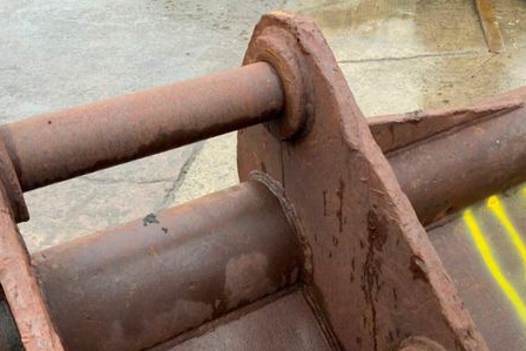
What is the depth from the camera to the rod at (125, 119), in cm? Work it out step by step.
Edge pixels: (11, 159), (280, 83)
True span across the line of sight ≈ 40.7 cm
Span in the image = sqrt((280 - 11)^2 + (159 - 83)^2) = 280 px
Focal length ≈ 590 px
Distance = focal length * true span / span in the image = 590 * 40.7 / 280 = 85.8 cm
